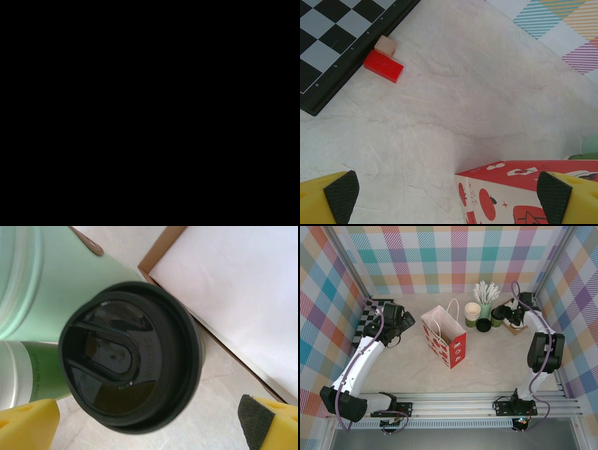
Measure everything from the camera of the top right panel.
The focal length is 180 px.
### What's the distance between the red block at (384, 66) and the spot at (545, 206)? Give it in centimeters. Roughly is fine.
32 centimeters

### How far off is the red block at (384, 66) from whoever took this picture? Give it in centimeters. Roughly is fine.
33 centimeters

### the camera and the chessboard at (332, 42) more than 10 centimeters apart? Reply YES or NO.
YES

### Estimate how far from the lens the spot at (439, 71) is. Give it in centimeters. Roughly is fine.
38 centimeters

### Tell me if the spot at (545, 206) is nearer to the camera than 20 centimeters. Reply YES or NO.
YES

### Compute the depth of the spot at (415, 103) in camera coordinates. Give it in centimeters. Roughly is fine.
35 centimeters

